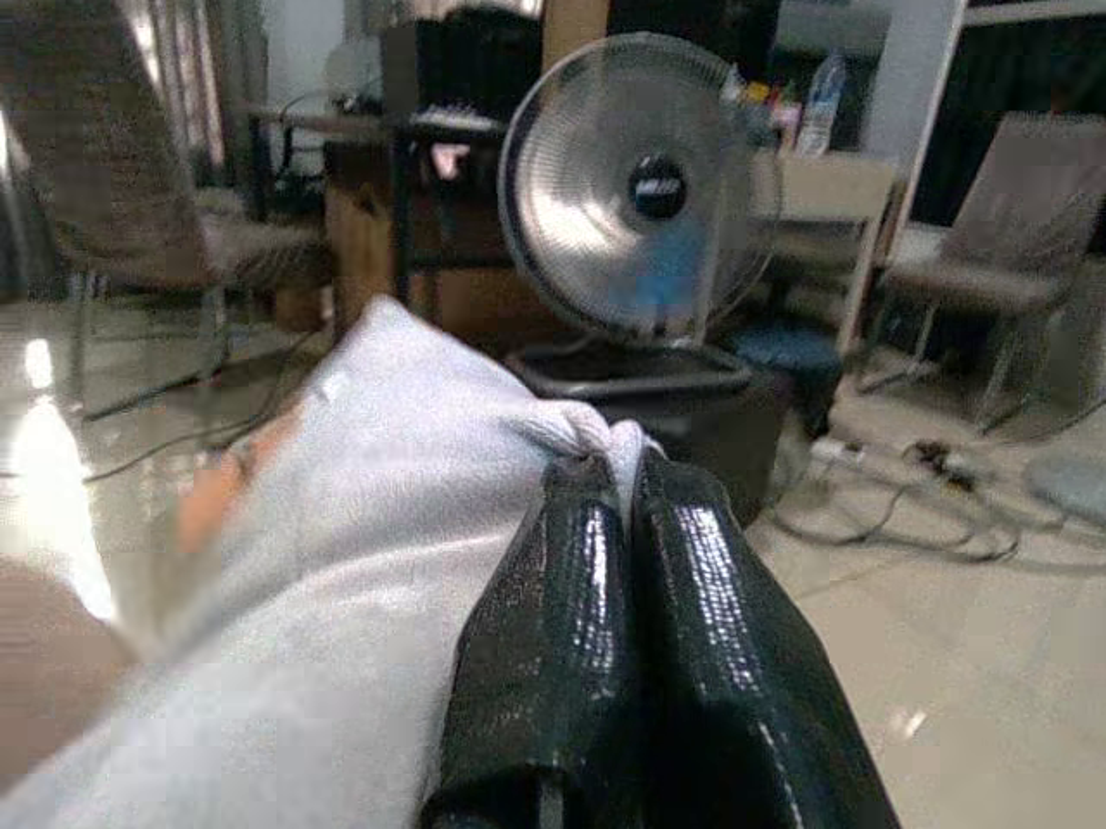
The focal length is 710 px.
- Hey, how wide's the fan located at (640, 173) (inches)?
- 17.0in
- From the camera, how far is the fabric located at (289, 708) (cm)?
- 7.5cm
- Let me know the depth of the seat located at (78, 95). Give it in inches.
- 44.0in
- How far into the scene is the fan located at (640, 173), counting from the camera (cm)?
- 100.4cm
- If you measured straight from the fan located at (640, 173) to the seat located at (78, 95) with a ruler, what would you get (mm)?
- 908mm
